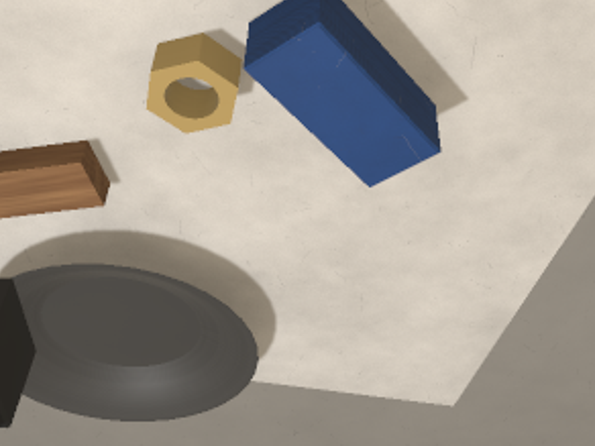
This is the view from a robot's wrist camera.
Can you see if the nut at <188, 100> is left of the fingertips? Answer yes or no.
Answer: Yes.
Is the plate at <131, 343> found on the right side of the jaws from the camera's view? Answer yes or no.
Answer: No.
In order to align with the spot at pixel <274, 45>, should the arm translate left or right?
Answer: Left.
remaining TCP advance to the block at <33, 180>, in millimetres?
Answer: Around 239 millimetres.
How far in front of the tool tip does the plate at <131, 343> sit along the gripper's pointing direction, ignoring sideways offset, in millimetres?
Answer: Around 273 millimetres.
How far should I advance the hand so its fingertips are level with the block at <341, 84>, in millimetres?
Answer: Around 208 millimetres.
